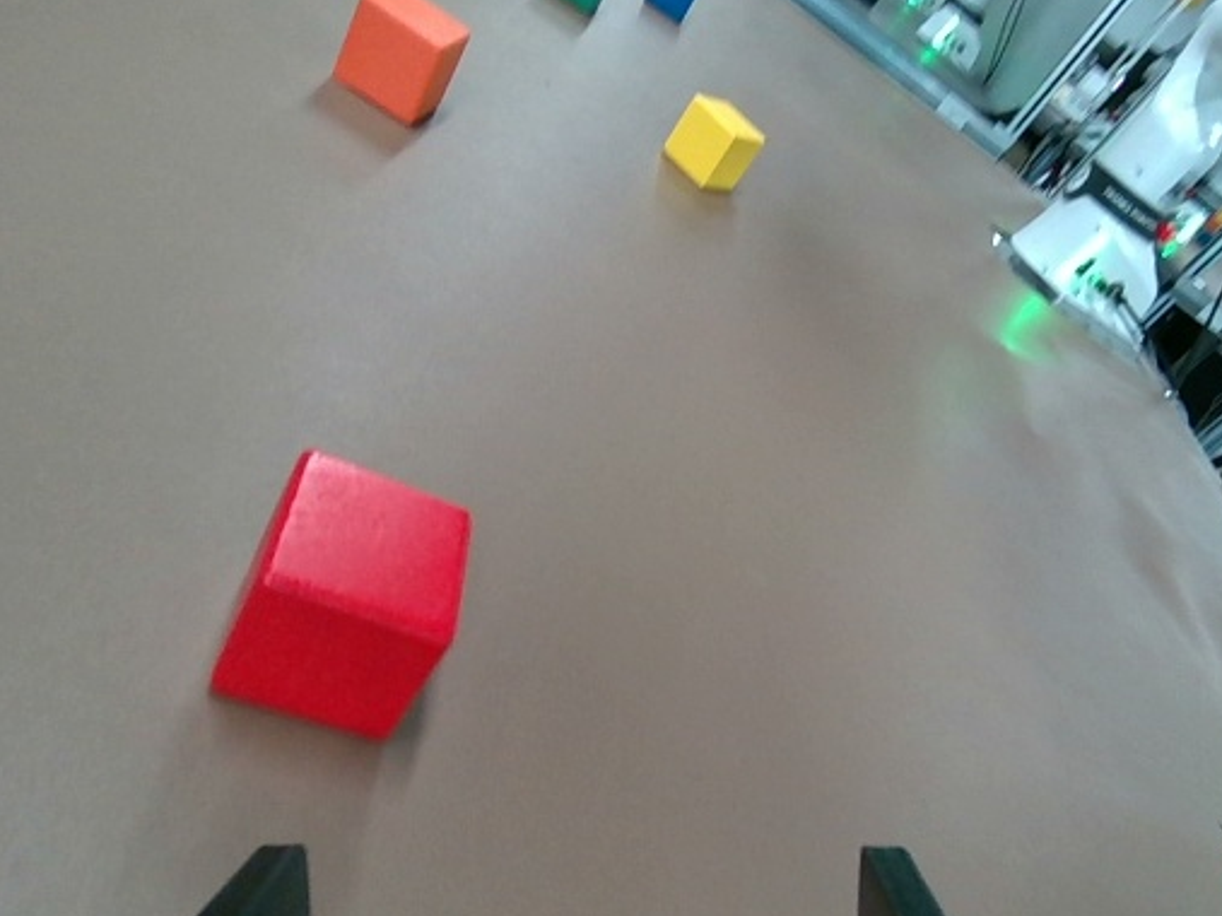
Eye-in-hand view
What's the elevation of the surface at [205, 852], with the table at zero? 0.0 inches
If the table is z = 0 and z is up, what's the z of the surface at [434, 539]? 1.9 inches
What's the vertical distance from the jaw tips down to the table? 3.4 inches
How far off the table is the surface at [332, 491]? 1.9 inches
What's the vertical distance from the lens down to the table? 8.8 inches
